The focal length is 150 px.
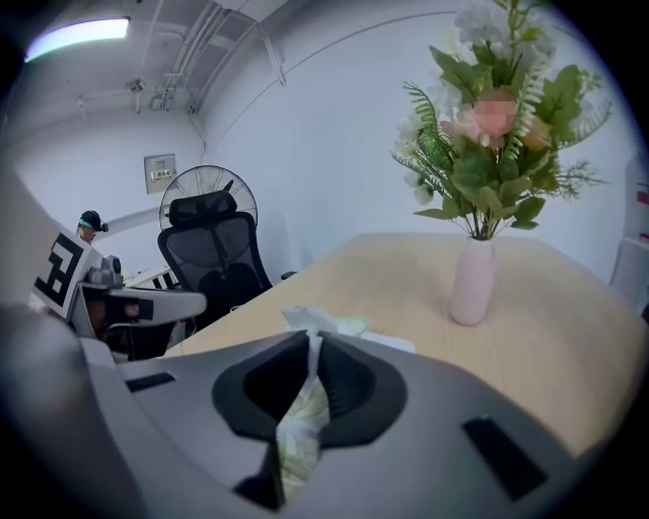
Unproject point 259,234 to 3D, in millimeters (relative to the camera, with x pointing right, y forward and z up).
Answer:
(-609, 1511, 252)

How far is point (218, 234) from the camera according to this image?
2.371 ft

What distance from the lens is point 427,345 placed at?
15.7cm

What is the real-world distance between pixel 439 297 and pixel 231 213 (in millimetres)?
945

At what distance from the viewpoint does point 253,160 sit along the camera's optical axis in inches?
48.07

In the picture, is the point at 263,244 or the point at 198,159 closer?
the point at 263,244

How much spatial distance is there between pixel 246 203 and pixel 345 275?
977 millimetres

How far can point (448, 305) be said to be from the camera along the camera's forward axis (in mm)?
208

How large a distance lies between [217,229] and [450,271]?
97.2cm

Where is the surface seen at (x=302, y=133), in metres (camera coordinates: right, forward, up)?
(-0.105, 0.871, 0.861)

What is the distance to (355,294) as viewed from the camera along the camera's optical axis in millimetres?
304

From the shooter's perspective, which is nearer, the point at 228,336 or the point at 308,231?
the point at 228,336

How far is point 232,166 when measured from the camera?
1.423m

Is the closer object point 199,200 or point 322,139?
point 199,200

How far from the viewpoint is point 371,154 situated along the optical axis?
70.4 cm

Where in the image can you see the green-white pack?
(302, 419)

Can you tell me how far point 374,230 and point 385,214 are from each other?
114 mm

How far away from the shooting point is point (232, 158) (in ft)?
4.528
